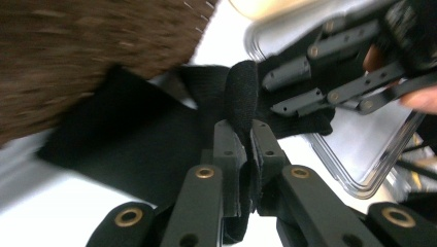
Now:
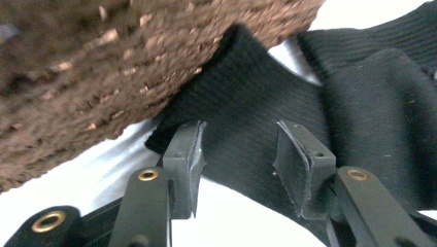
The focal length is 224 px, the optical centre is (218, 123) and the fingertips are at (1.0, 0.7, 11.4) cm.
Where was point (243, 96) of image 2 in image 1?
[129, 116]
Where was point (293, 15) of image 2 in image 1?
[169, 55]
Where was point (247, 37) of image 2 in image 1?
[127, 72]
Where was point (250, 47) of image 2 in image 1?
[131, 79]
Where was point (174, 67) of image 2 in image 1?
[62, 93]
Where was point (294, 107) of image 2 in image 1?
[171, 125]
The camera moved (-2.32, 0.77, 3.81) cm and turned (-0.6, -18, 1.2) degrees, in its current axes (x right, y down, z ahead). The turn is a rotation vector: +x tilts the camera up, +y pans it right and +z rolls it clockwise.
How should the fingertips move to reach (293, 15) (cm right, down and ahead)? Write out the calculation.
Match in image 1: (169, 55)
Lens distortion: small
Corrected for the turn = (169, 55) rotated by (0.6, 18, -1.2) degrees = (239, 54)
Disparity in x = 239 − 293 = -54 px
Pixels from centre = 239 − 218 = 21 px
Depth = (focal length × move right − pixels from centre × move ahead) / disparity = (224 × (-2.32) − 21 × 3.81) / (-54) = (-519.68 − 80.01) / (-54) = -599.69 / (-54) = 11.1 cm
Right of the camera = (x − centre x) × depth / focal length = (293 − 218) × 11.1 / 224 = 3.7 cm
Down from the camera = (y − centre y) × depth / focal length = (15 − 123) × 11.1 / 224 = -5.4 cm
From the fingertips = (right, down, depth) − fingertips = (3.7, -5.4, 11.1) − (1.0, 0.7, 11.4) = (2.7, -6.1, -0.3) cm
Between the fingers? no
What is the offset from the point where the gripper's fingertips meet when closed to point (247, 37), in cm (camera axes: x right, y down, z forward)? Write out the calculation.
Match in image 1: (127, 72)
Lens distortion: small
Corrected for the turn = (127, 72) rotated by (0.6, 18, -1.2) degrees = (201, 74)
Disparity in x = 201 − 247 = -46 px
Pixels from centre = 201 − 218 = -17 px
Depth = (focal length × move right − pixels from centre × move ahead) / disparity = (224 × (-2.32) − (-17) × 3.81) / (-46) = (-519.68 − (-64.77)) / (-46) = -454.91 / (-46) = 9.9 cm
Right of the camera = (x − centre x) × depth / focal length = (247 − 218) × 9.9 / 224 = 1.3 cm
Down from the camera = (y − centre y) × depth / focal length = (37 − 123) × 9.9 / 224 = -3.8 cm
From the fingertips = (right, down, depth) − fingertips = (1.3, -3.8, 9.9) − (1.0, 0.7, 11.4) = (0.3, -4.5, -1.5) cm
Between the fingers? no
